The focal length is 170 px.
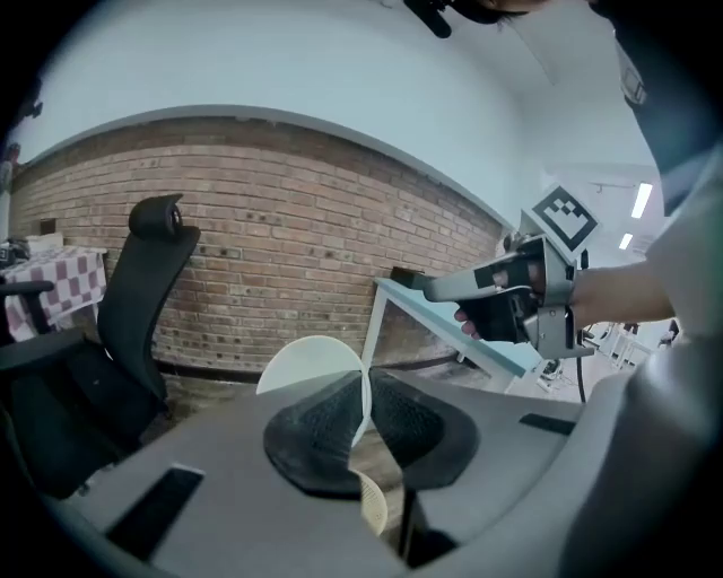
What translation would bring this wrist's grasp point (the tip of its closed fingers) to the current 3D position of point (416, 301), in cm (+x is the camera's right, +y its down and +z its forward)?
(20.2, 0.7, 54.1)

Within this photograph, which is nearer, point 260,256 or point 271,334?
point 260,256

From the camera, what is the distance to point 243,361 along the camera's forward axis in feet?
2.715

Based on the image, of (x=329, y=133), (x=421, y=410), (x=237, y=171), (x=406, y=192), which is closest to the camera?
(x=421, y=410)

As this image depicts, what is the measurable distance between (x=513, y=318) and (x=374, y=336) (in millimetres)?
932

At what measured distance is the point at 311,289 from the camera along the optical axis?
0.868 m

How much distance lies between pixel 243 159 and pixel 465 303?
0.971 metres

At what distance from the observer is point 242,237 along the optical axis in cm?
67.5

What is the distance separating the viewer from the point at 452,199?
3.397 feet

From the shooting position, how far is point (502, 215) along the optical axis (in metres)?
1.093

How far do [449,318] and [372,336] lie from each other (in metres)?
0.600

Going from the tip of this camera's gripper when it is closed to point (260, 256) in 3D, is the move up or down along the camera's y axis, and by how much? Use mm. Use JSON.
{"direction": "up", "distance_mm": 194}

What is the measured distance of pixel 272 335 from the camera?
856 mm

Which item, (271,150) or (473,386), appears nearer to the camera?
(271,150)

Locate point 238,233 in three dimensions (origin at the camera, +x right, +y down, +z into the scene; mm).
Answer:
(-567, -246, 664)

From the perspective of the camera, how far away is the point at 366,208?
33.53 inches

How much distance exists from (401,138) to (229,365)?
1538 millimetres

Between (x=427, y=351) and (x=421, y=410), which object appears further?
(x=427, y=351)

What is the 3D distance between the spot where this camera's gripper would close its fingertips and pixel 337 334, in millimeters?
936

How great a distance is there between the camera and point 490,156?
89.4 centimetres

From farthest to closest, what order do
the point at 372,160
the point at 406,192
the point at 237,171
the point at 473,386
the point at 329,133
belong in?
1. the point at 473,386
2. the point at 406,192
3. the point at 372,160
4. the point at 329,133
5. the point at 237,171

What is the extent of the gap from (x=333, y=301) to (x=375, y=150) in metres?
0.861

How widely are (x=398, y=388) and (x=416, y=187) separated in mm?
1102

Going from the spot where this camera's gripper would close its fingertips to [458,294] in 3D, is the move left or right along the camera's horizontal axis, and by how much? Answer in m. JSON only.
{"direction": "right", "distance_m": 0.088}

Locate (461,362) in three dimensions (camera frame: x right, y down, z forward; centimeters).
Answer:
(102.9, 79.9, 155.2)

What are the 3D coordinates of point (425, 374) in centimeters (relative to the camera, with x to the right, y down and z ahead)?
(53.8, 75.7, 132.8)

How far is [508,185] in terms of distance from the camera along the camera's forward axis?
1045mm
